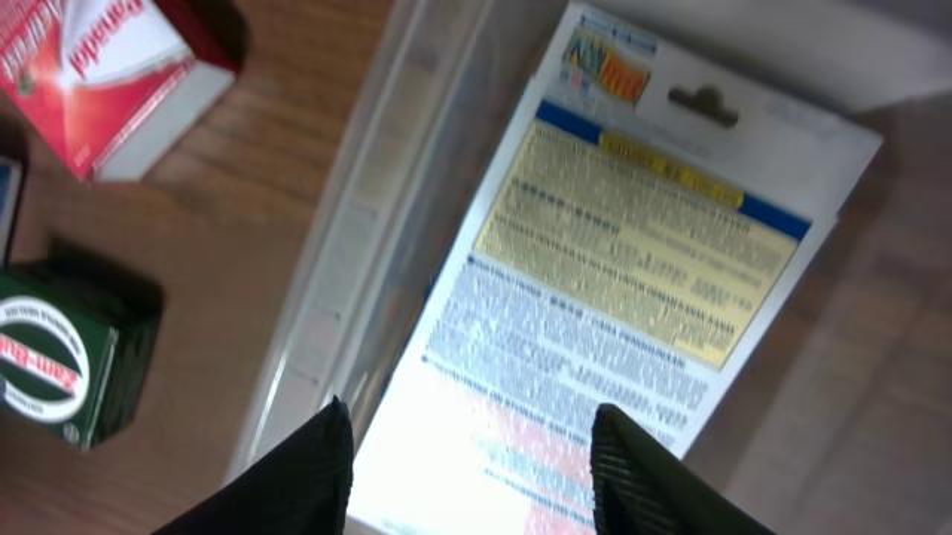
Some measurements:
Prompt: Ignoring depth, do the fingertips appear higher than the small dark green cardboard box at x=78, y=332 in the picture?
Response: No.

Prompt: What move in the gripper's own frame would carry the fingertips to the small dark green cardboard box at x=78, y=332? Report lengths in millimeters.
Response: Using the gripper's own axes, the move from the fingertips to the small dark green cardboard box at x=78, y=332 is 164 millimetres to the left, 36 millimetres down and 96 millimetres forward.

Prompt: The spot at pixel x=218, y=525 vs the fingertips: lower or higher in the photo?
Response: In the photo, the spot at pixel x=218, y=525 appears lower than the fingertips.

